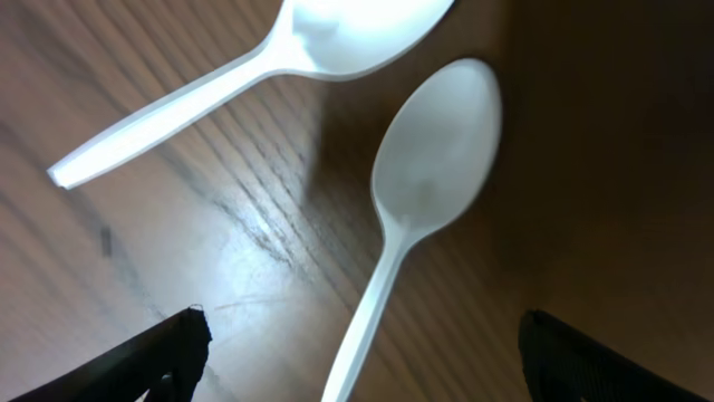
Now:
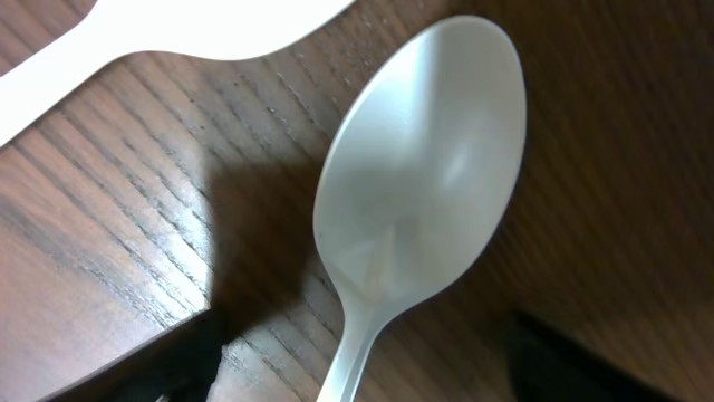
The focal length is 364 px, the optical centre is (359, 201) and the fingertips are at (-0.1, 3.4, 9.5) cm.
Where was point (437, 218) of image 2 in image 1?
[447, 175]
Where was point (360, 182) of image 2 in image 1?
[408, 143]
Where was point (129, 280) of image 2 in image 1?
[244, 213]
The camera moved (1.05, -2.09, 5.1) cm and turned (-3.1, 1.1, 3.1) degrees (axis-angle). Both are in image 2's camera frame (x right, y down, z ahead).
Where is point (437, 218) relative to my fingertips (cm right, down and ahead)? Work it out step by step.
Match in image 1: (447, 175)
Lens distortion: small
With the camera's turn undone = (447, 175) rotated by (3.1, -1.1, -3.1) degrees = (438, 151)
Disparity in y = 151 - 218 = -67 px
Pixels from centre = 151 - 201 = -50 px
Depth = (focal length × move down - pixels from centre × move ahead) / disparity = (364 × (-2.09) - (-50) × 5.1) / (-67) = (-760.76 - (-255)) / (-67) = -505.76 / (-67) = 7.5 cm
Right of the camera = (x - centre x) × depth / focal length = (437 - 359) × 7.5 / 364 = 1.6 cm
Down from the camera = (y - centre y) × depth / focal length = (218 - 201) × 7.5 / 364 = 0.4 cm
From the fingertips = (right, down, depth) - fingertips = (1.6, 0.4, 7.5) - (-0.1, 3.4, 9.5) = (1.7, -3.0, -2.0) cm
Between the fingers? no
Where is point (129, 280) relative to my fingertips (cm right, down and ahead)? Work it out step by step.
Match in image 1: (244, 213)
Lens distortion: small
With the camera's turn undone = (244, 213) rotated by (3.1, -1.1, -3.1) degrees = (237, 200)
Disparity in x = 237 - 129 = 108 px
Pixels from centre = 237 - 359 = -122 px
Depth = (focal length × move right - pixels from centre × move ahead) / disparity = (364 × 1.05 - (-122) × 5.1) / 108 = (382.2 - (-622.2)) / 108 = 1004.4 / 108 = 9.3 cm
Right of the camera = (x - centre x) × depth / focal length = (129 - 359) × 9.3 / 364 = -5.9 cm
Down from the camera = (y - centre y) × depth / focal length = (280 - 201) × 9.3 / 364 = 2.0 cm
From the fingertips = (right, down, depth) - fingertips = (-5.9, 2.0, 9.3) - (-0.1, 3.4, 9.5) = (-5.8, -1.4, -0.2) cm
Between the fingers? no
